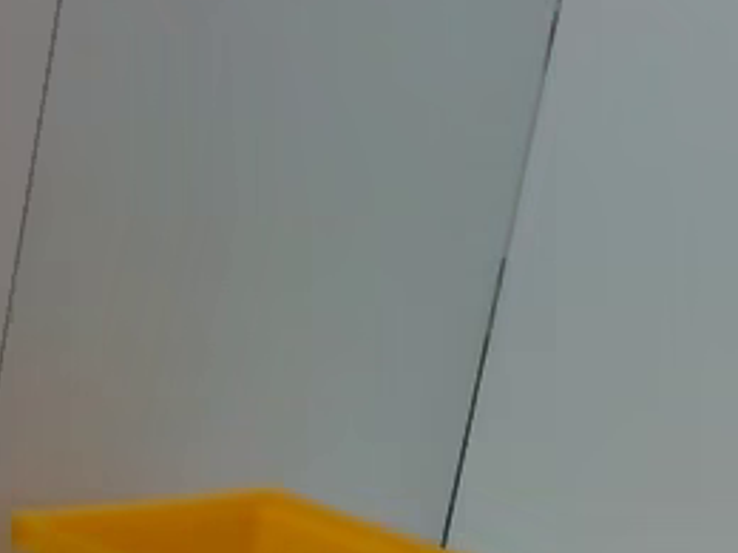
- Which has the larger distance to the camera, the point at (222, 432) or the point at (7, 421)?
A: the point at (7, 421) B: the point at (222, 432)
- B
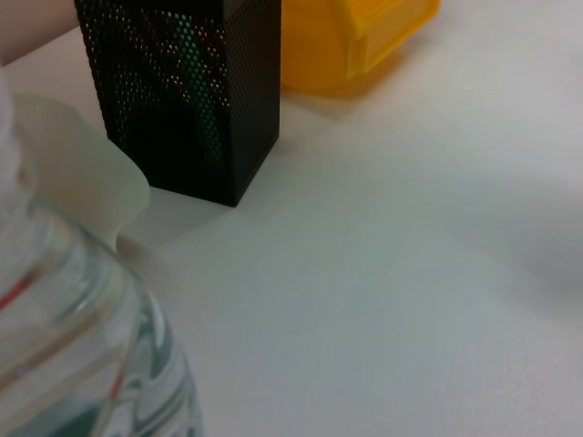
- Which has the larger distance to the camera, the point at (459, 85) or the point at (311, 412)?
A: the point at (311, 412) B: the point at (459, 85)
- B
